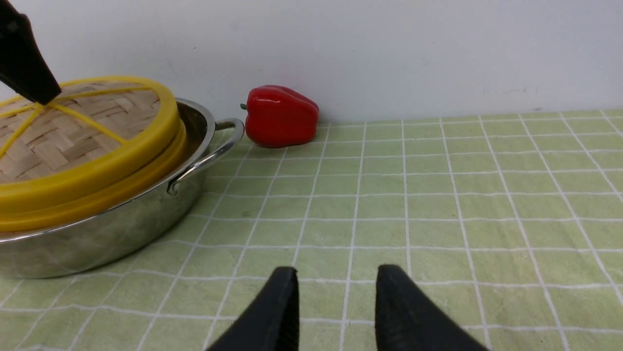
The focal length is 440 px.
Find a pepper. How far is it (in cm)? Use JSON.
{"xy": [280, 117], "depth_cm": 45.6}
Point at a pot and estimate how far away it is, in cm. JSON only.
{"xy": [121, 229], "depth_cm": 31.5}
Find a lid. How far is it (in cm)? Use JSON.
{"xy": [73, 136], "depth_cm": 33.7}
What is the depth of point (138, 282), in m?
0.320
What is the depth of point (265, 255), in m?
0.330
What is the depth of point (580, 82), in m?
0.460
